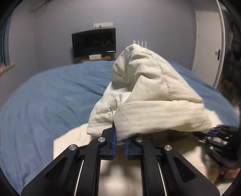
Let me know the depth of the blue blanket at (x=45, y=102).
Answer:
Approx. 30.6 centimeters.
Let me know the depth of pixel (x=106, y=26).
Answer:
Approx. 118.3 centimeters.
Let me know the depth of the dark screen at (x=94, y=42).
Answer:
Approx. 119.1 centimeters.
Let me know the depth of pixel (x=182, y=54).
Answer:
Approx. 151.2 centimeters.
Let me know the depth of pixel (x=154, y=42).
Answer:
Approx. 135.0 centimeters.
Let me know the depth of pixel (x=163, y=93).
Answer:
Approx. 10.4 centimeters.
